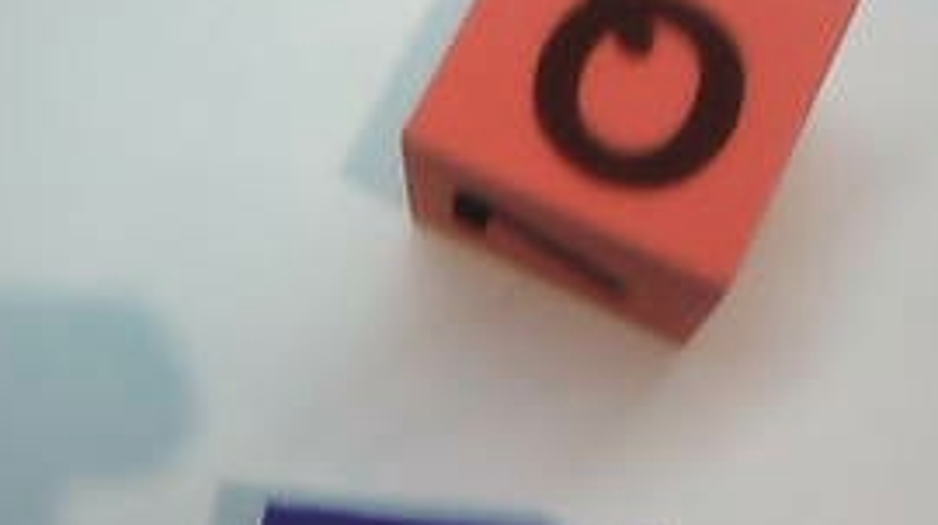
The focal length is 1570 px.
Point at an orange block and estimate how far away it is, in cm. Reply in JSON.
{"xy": [602, 133], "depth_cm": 22.1}
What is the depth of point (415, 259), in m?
0.265
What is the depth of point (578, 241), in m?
0.228
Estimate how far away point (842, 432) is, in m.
0.259
